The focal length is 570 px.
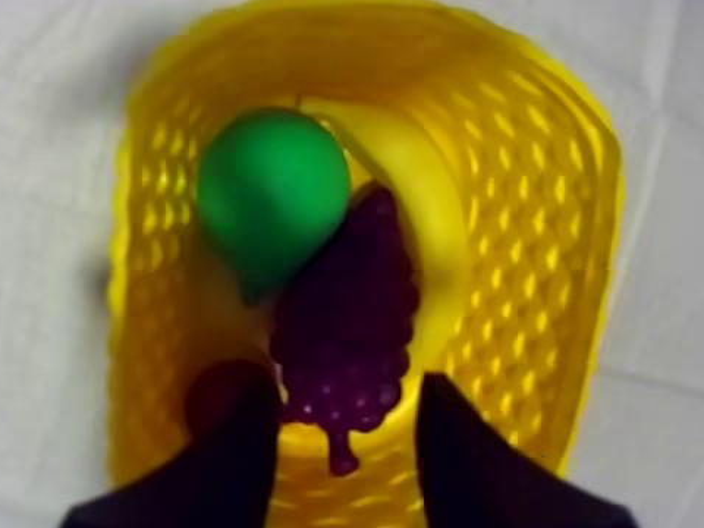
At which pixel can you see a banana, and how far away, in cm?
[415,154], 24.8 cm

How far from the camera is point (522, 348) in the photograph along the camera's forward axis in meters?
0.250

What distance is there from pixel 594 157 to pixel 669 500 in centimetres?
32.1

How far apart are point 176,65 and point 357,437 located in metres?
0.190

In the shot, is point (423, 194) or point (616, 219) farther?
point (423, 194)

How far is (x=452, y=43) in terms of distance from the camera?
189 millimetres

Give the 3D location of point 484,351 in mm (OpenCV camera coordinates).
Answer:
(65, 43, 272)

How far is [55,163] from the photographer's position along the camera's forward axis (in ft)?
0.800

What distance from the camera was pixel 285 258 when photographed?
0.744 ft

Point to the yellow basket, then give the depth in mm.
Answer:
(566, 209), 228 mm

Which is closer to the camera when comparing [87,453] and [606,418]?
[87,453]

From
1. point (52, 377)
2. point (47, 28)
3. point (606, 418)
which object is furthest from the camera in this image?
point (606, 418)

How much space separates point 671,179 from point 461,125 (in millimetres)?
163

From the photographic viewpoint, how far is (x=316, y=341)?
0.241 m

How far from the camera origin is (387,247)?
9.68 inches

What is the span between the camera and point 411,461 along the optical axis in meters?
0.263

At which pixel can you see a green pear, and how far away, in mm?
(276, 194), 212 mm

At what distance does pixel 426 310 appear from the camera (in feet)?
0.883

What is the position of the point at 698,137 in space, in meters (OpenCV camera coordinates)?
(0.230, -0.085, 0.323)

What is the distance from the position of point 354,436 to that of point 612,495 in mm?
217
